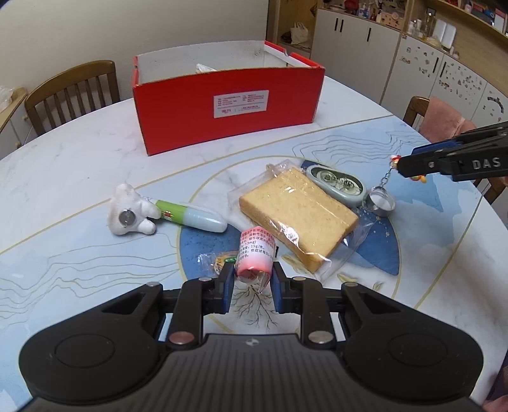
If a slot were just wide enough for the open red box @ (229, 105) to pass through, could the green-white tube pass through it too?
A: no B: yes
B
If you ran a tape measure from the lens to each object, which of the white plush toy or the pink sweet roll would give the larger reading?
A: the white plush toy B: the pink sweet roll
A
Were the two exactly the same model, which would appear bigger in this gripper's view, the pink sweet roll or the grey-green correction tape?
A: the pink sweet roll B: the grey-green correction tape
A
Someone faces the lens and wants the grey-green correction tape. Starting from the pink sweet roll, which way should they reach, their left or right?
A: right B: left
B
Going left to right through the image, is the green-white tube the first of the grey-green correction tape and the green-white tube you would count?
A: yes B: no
A
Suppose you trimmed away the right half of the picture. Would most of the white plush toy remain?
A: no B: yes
B
